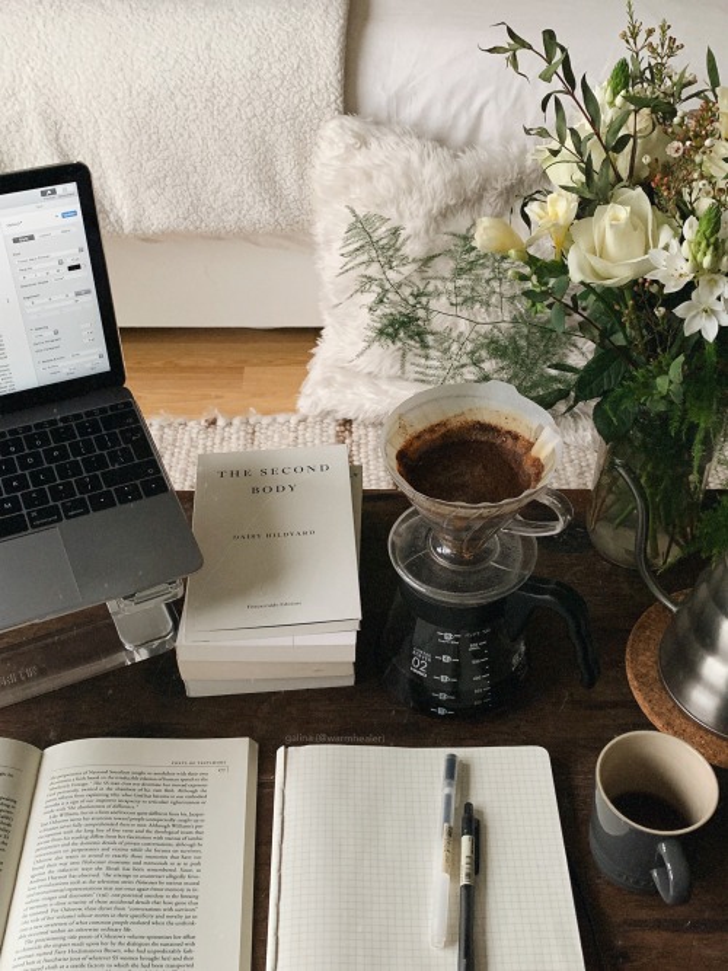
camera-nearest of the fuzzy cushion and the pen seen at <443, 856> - the pen
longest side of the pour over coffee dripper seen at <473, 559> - 0.227 m
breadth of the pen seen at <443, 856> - 0.009 m
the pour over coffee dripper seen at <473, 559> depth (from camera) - 1.031 m
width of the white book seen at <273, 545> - 0.123 m
